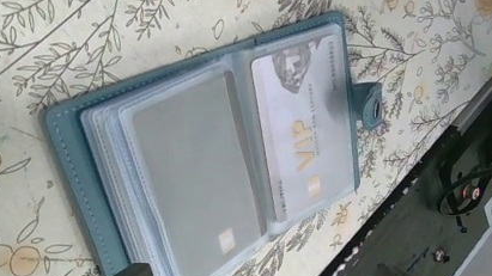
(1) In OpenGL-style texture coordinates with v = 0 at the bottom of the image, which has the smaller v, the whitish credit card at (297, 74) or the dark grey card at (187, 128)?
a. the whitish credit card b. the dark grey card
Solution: b
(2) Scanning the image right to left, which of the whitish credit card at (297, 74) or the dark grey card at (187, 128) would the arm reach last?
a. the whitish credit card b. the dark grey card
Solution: b
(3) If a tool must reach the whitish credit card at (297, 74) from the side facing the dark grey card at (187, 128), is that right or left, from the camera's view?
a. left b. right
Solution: a
